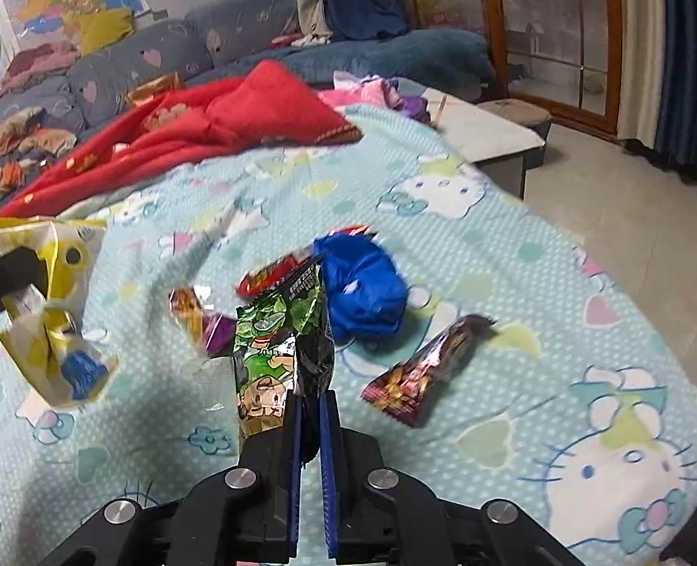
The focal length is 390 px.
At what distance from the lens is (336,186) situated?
37.5cm

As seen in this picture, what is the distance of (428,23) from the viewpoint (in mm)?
2178

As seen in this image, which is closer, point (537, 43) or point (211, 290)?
point (211, 290)

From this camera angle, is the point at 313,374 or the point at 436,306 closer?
the point at 313,374

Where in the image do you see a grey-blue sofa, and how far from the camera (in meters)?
(163,61), 2.017 meters

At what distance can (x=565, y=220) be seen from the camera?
1180 mm

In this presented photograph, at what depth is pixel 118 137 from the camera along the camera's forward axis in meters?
0.560

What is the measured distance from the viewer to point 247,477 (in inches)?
2.77

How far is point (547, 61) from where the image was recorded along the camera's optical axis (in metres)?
1.808

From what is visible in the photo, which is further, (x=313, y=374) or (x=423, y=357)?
(x=423, y=357)

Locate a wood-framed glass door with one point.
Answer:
(552, 0)

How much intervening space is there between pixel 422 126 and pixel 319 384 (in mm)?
409

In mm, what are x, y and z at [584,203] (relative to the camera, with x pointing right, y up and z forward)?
(899, 309, 1242)

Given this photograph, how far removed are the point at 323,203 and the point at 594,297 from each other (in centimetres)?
24.5

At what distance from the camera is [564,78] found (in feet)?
5.873

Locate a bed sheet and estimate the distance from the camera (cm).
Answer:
(532, 334), 20.9 cm

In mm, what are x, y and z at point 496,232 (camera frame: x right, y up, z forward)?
(115, 40, 284)

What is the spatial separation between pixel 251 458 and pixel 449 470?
11.4 cm

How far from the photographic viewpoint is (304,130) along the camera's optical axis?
1.497 ft

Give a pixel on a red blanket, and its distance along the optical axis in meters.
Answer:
[219, 126], 0.482 meters
